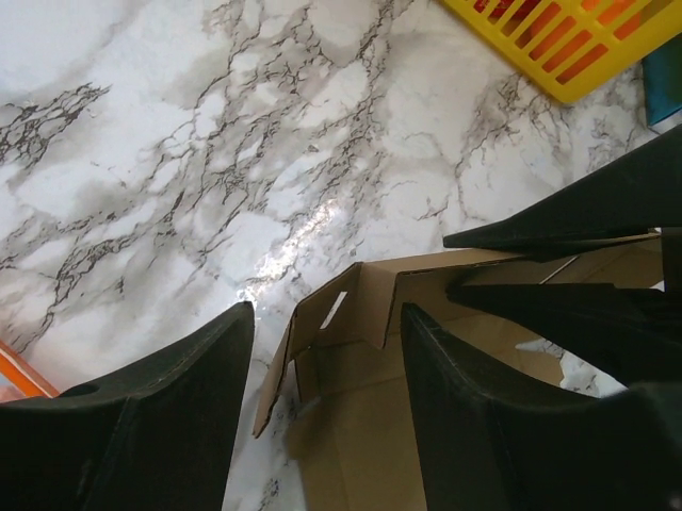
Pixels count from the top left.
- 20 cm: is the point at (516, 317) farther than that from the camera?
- no
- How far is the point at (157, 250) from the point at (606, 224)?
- about 19.0 cm
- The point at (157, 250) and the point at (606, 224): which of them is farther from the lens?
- the point at (157, 250)
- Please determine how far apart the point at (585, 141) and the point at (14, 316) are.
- about 39.8 cm
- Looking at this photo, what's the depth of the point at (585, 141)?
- about 34.1 cm
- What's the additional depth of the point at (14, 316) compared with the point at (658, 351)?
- about 8.1 cm
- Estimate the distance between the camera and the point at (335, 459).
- about 19.9 cm
